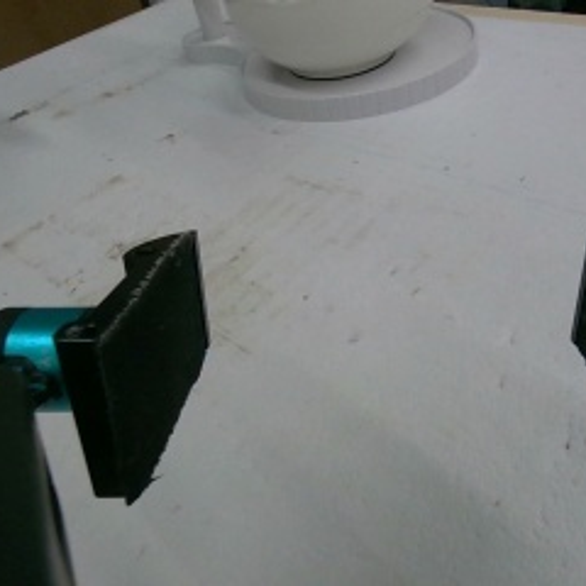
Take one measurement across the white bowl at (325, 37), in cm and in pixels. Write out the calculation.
Real span ≈ 9.7 cm
Edges: (245, 39), (406, 39)
Apparent span = 406 - 245 = 161 px
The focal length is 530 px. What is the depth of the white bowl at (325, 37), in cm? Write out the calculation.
Depth = focal length · real span / apparent span = 530 · 9.7 / 161 = 31.9 cm
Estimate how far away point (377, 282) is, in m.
0.21
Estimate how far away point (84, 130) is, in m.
0.38
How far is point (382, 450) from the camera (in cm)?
16.2
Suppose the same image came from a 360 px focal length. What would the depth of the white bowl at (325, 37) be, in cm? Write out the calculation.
Depth = focal length · real span / apparent span = 360 · 9.7 / 161 = 21.7 cm
